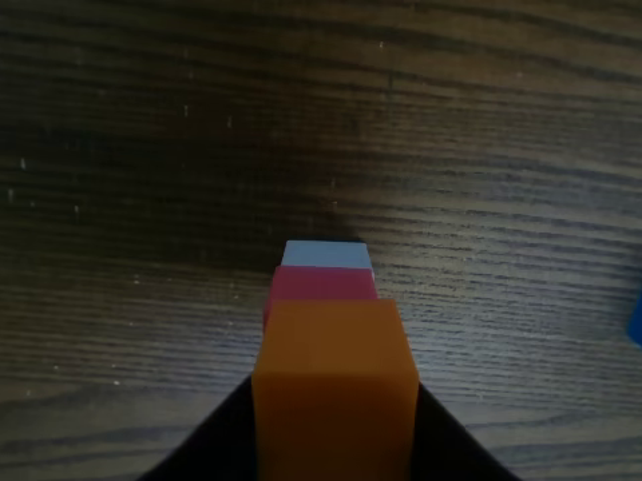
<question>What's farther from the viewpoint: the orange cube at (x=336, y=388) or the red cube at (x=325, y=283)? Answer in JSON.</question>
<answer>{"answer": "red cube"}</answer>
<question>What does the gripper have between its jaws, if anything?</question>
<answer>It appears to be holding an orange block.</answer>
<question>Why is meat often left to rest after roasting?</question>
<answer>So it keeps more of its juices.</answer>
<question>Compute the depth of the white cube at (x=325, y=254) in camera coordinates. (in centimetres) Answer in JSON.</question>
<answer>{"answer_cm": 12.7}</answer>
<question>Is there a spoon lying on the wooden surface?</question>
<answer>No, no spoon is visible.</answer>
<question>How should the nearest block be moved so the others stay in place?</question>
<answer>Lift it slowly, straight up.</answer>
